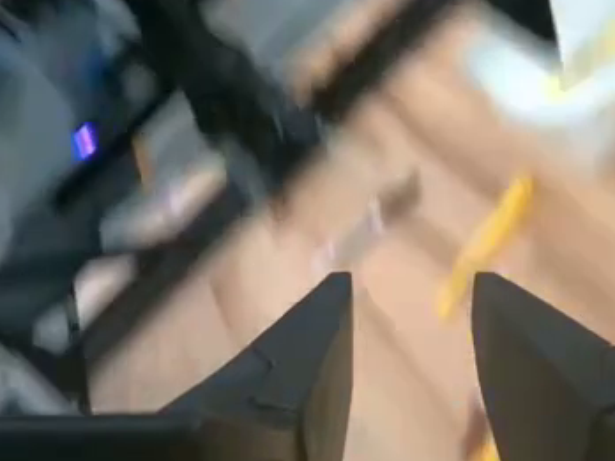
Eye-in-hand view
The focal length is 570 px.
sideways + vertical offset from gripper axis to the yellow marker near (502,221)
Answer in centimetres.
right 10.2, down 12.5
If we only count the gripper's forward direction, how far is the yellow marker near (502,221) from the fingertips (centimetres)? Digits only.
33.5
